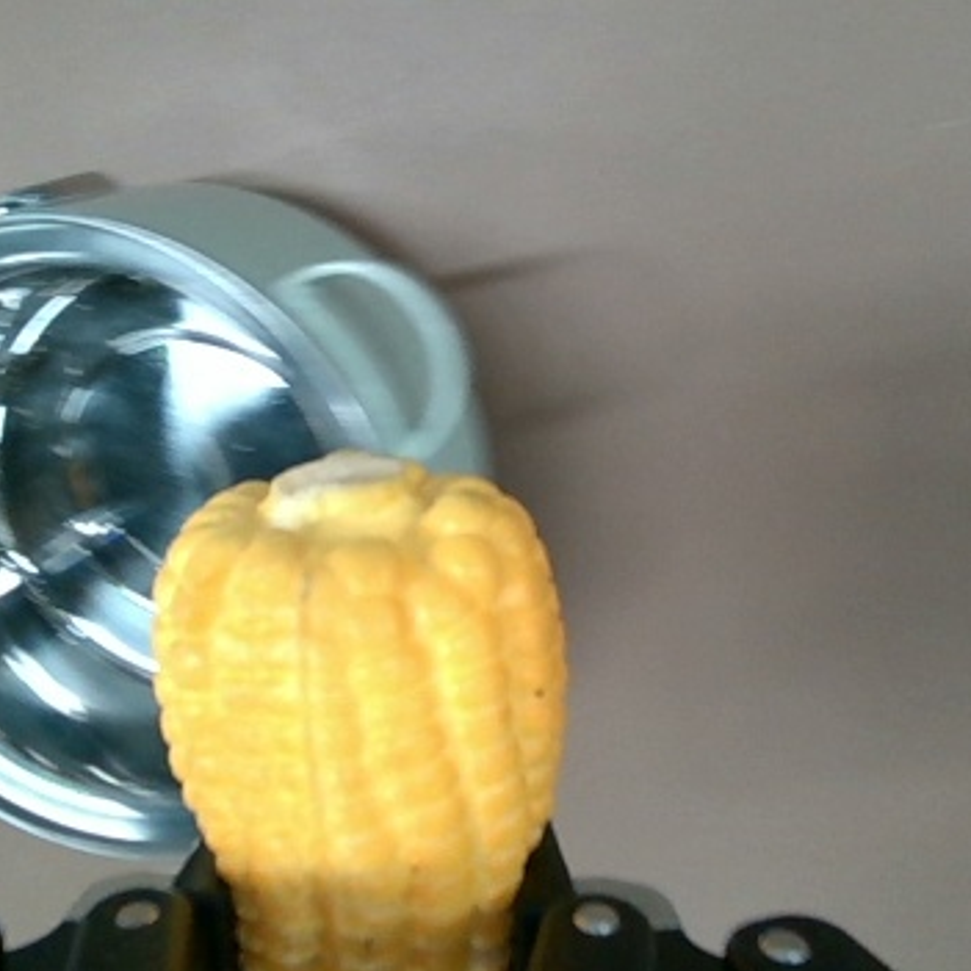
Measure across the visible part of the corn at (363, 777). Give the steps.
True size ≈ 4.2 cm
Edges: (178, 777), (554, 777)
Size in pixels = 554 − 178 = 376 px
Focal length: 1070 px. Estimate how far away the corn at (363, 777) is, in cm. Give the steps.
Distance from the camera = focal length × true size ÷ size in pixels = 1070 × 4.2 ÷ 376 = 12.0 cm
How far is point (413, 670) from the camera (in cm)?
11.0
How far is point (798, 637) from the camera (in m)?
0.457
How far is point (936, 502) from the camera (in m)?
0.431
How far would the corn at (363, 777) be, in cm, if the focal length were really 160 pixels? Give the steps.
Distance from the camera = focal length × true size ÷ size in pixels = 160 × 4.2 ÷ 376 = 1.8 cm
